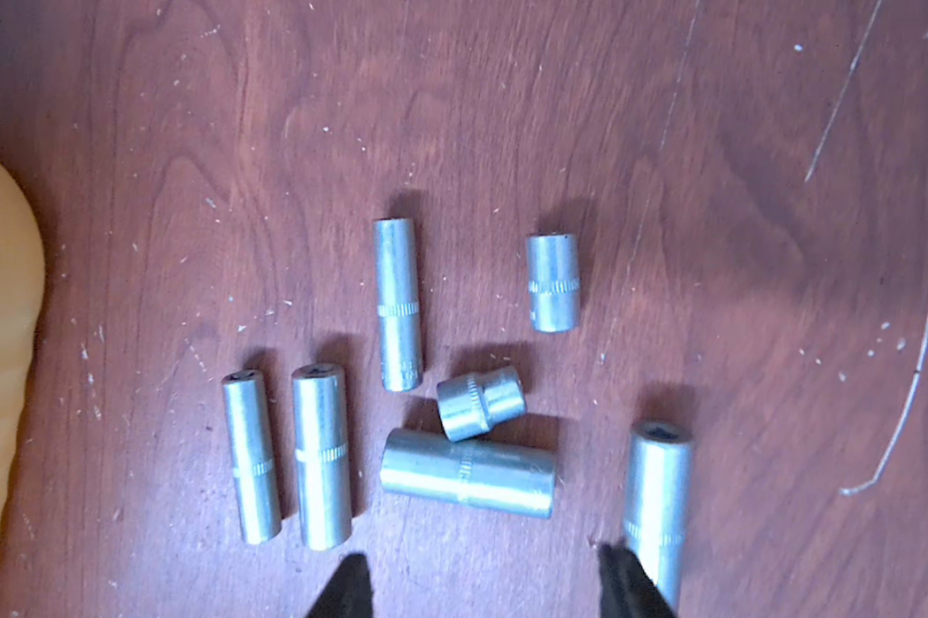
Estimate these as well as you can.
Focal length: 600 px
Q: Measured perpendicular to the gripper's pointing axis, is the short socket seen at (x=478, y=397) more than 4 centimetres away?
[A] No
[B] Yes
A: A
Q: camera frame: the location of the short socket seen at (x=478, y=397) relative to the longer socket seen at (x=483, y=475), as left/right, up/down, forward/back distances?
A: left by 0.1 centimetres, up by 1.9 centimetres, back by 0.0 centimetres
